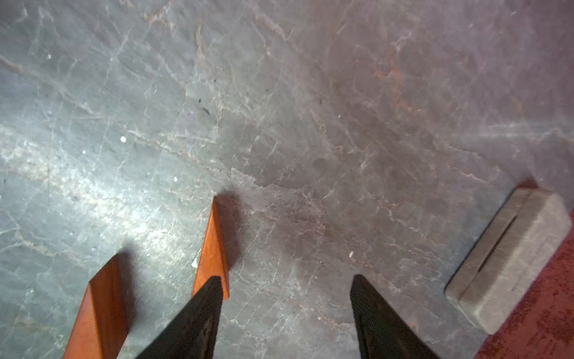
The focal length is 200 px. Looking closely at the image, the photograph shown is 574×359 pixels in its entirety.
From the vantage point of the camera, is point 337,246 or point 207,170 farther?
point 337,246

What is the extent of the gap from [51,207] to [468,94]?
36.2 centimetres

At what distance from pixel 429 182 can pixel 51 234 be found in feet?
1.028

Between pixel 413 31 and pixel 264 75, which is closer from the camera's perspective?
pixel 264 75

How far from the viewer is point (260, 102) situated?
152 millimetres

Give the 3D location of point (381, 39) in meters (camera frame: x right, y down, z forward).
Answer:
(0.084, -0.109, 0.174)

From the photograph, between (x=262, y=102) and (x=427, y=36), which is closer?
(x=262, y=102)

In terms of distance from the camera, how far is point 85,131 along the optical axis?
0.124 metres

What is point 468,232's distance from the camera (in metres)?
0.241

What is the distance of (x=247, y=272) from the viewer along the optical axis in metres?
0.168

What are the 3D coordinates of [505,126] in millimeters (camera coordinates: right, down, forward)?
(259, -53, 234)

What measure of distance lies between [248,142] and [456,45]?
22.3cm

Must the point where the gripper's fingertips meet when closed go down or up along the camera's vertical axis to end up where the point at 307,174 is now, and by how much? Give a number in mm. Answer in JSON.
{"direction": "up", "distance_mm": 51}

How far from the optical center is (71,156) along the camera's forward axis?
0.407ft

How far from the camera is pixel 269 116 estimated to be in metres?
0.155

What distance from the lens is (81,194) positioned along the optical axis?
128mm

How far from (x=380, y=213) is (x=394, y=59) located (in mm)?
133

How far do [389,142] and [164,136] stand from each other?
19.0cm

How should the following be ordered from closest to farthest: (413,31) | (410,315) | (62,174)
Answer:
(62,174) < (413,31) < (410,315)

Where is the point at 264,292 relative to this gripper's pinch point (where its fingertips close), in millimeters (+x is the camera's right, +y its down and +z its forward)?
(-17, 44, 79)

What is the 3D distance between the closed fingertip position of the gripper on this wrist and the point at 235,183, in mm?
84

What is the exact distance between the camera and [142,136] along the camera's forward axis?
0.437 feet

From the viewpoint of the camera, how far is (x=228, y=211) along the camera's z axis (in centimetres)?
15.6

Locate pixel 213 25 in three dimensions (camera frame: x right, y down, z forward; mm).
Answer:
(-47, -95, 136)

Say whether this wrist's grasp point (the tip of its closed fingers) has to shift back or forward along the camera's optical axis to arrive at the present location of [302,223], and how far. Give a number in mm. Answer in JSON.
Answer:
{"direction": "forward", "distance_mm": 81}

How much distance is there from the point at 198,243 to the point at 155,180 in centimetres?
5.2

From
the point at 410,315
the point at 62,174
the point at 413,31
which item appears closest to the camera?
the point at 62,174
